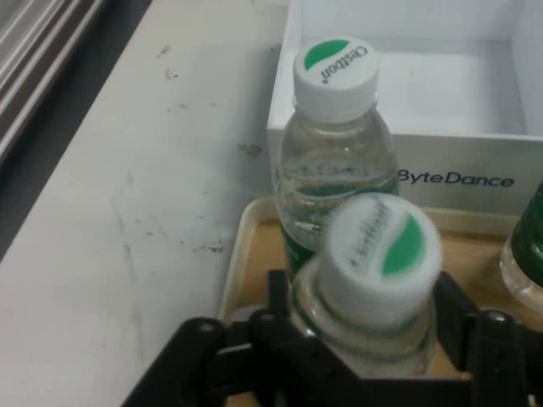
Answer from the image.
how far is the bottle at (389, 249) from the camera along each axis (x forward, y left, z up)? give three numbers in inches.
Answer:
(5.7, -1.3, -0.5)
